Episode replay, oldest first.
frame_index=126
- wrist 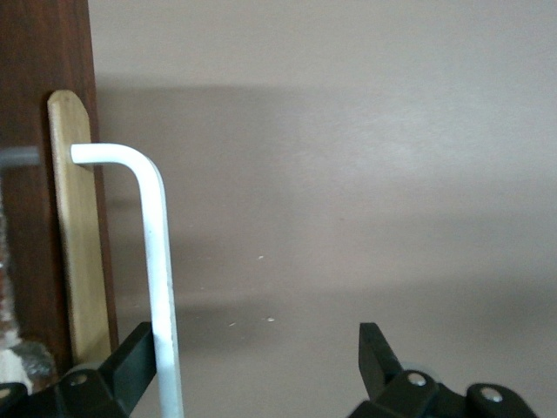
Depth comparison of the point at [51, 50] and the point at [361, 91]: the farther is the point at [361, 91].
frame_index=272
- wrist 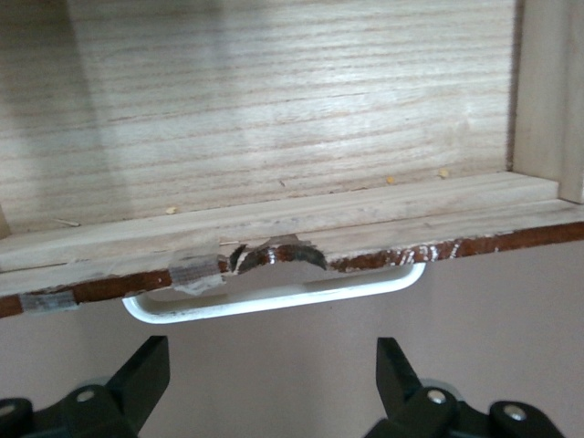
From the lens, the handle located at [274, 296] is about 19.6 cm away.
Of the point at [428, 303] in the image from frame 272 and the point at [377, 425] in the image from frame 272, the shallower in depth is the point at [377, 425] in the image from frame 272.
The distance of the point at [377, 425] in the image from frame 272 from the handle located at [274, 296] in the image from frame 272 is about 11.5 cm.
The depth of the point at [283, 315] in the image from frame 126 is 28.7 cm.
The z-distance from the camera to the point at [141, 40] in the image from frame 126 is 26.5 cm.
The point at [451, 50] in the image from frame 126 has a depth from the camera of 28.7 cm.
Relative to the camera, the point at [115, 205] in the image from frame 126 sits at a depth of 27.0 cm.
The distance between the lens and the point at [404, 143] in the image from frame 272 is 20.9 cm.
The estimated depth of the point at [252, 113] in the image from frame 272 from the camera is 19.7 cm.
